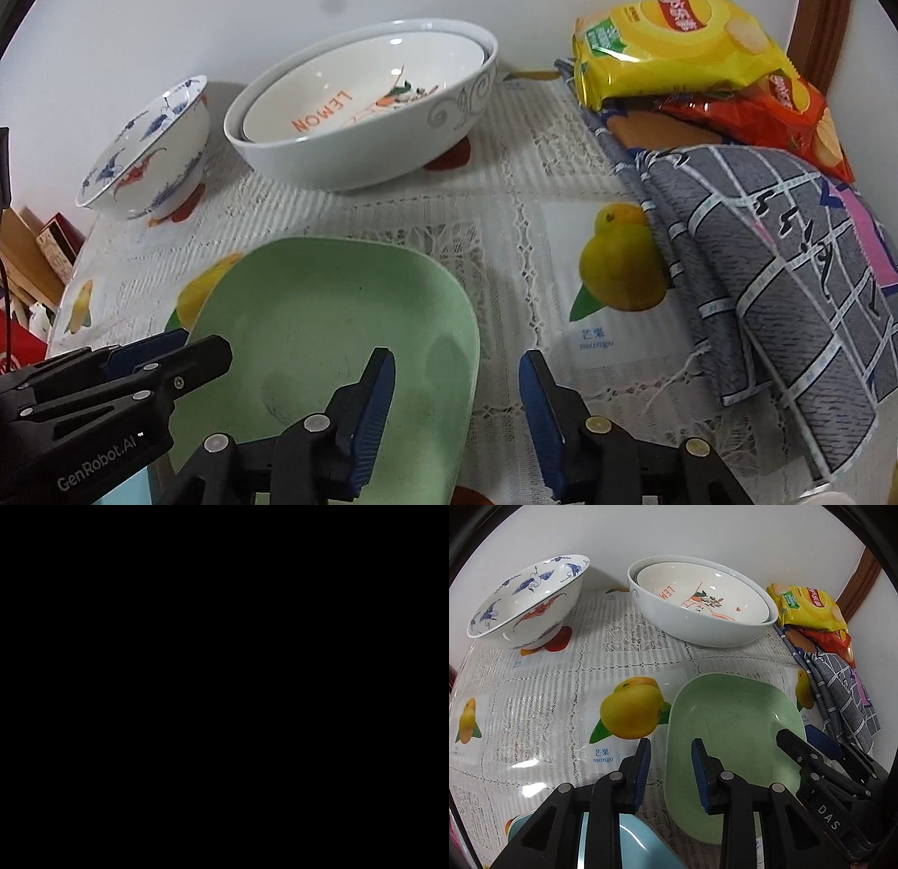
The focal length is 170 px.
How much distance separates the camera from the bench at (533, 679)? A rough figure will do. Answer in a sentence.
Its depth is about 6 inches.

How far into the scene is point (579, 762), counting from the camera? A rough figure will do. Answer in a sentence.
It's about 5 inches away.

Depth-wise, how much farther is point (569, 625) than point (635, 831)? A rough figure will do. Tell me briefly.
Estimated 4 inches.

